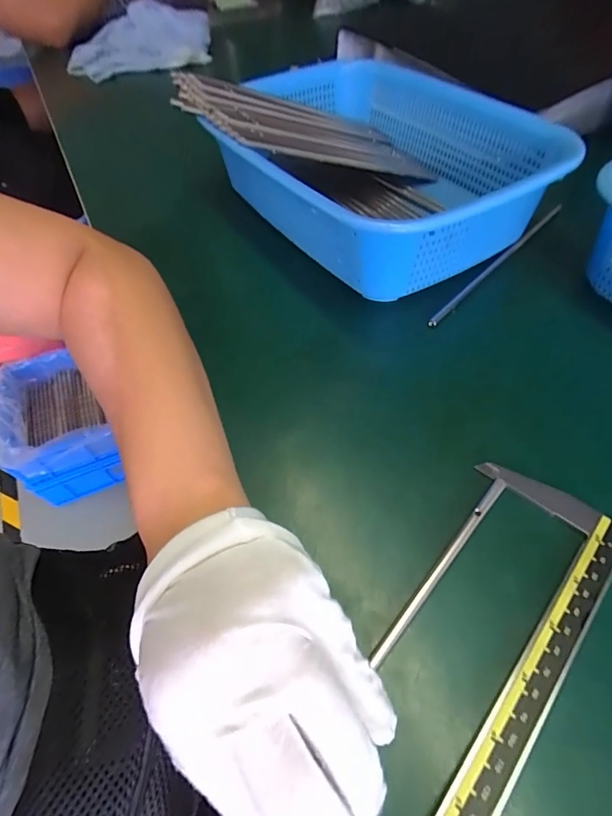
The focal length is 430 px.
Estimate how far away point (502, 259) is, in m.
0.341
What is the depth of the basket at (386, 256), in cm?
35.6
